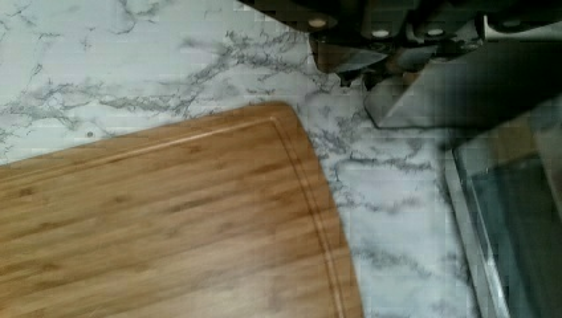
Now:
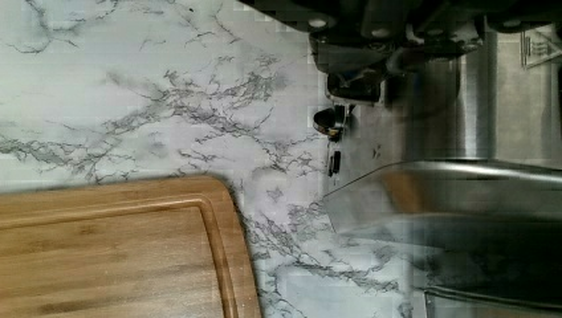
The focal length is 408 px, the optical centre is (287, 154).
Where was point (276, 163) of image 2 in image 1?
[321, 88]
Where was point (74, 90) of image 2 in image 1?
[161, 56]
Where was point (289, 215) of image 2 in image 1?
[338, 125]
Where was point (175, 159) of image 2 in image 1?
[245, 96]
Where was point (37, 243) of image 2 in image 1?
[160, 163]
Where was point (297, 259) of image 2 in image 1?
[350, 155]
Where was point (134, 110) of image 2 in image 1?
[208, 64]
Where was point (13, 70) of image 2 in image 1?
[113, 47]
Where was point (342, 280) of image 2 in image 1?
[387, 166]
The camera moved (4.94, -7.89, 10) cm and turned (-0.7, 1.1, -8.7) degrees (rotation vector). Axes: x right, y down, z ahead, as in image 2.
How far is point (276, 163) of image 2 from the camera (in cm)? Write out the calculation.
Match in image 1: (321, 88)
Lens distortion: small
With the camera's turn undone = (321, 88) rotated by (0.7, -1.1, 8.7) degrees = (323, 88)
Parallax in y = 88 - 163 = -75 px
Pixels from centre = 88 - 154 = -66 px
Depth = (focal length * move down - pixels from centre * move ahead) / parallax = (408 * (-7.89) - (-66) * 10) / (-75) = (-3219.12 - (-660)) / (-75) = -2559.12 / (-75) = 34.1 cm
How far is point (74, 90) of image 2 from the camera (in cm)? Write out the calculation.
Match in image 1: (161, 56)
Lens distortion: small
With the camera's turn undone = (161, 56) rotated by (0.7, -1.1, 8.7) degrees = (169, 31)
Parallax in x = 169 - 74 = 95 px
Pixels from centre = 169 - 287 = -118 px
Depth = (focal length * move right - pixels from centre * move ahead) / parallax = (408 * 4.94 - (-118) * 10) / 95 = (2015.52 - (-1180)) / 95 = 3195.52 / 95 = 33.6 cm
